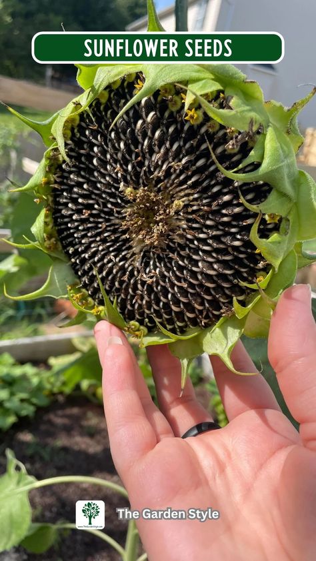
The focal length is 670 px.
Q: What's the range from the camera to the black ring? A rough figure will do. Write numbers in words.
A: Thirty-seven centimetres.
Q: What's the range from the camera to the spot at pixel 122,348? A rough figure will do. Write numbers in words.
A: Thirty-five centimetres.
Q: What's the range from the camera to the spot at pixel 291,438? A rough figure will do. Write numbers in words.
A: Thirty-three centimetres.
